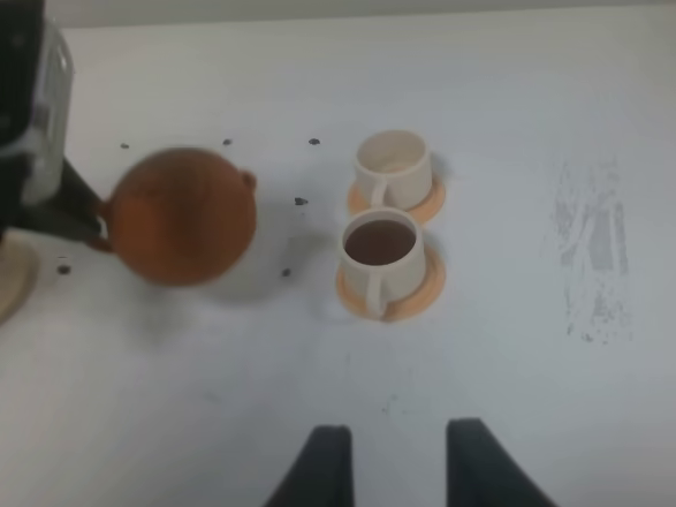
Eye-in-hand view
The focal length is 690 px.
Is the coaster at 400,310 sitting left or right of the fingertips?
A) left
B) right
B
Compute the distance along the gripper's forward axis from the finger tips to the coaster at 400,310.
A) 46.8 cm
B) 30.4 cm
B
